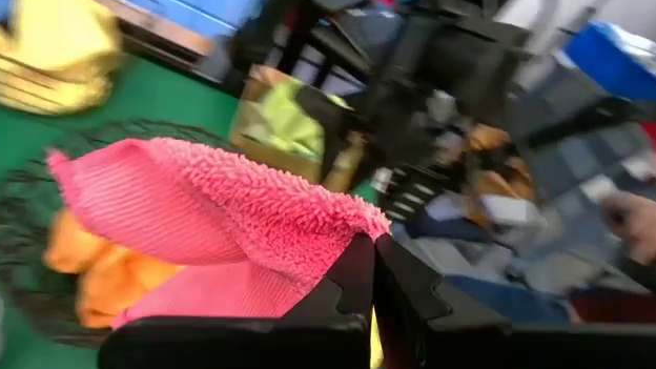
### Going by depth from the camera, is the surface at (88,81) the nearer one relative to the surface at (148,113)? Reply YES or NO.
YES

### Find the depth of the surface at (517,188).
1271 mm

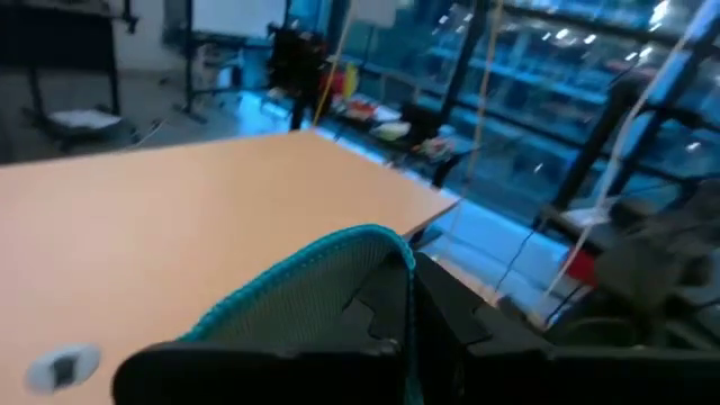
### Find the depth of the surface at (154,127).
3121 mm

